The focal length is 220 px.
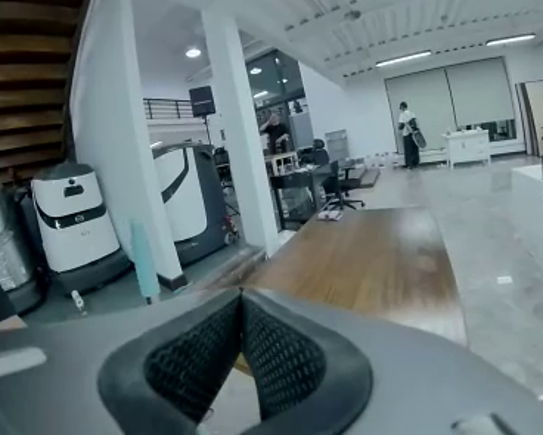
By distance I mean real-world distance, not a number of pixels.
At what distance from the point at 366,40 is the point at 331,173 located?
2.955 metres

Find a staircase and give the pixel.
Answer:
(15, 90)

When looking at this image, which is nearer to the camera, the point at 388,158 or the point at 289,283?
the point at 289,283

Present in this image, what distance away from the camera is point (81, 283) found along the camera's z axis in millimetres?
1389

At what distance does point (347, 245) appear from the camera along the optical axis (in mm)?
842

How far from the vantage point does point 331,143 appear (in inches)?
216.63

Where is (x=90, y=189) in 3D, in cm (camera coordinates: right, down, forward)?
(-148.0, -18.1, 147.9)

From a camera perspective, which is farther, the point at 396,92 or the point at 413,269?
the point at 396,92

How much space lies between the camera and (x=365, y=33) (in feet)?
9.621

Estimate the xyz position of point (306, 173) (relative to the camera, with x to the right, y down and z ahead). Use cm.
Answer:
(35.2, -43.6, 219.7)

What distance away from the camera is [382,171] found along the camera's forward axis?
5516mm

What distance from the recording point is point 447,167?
14.900 feet

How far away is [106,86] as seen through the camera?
1.208 m

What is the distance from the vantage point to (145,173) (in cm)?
125.3

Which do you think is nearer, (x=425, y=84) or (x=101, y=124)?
(x=101, y=124)

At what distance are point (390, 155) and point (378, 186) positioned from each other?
1308 mm

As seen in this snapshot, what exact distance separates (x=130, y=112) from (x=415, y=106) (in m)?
5.885

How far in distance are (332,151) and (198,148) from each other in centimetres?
445.2
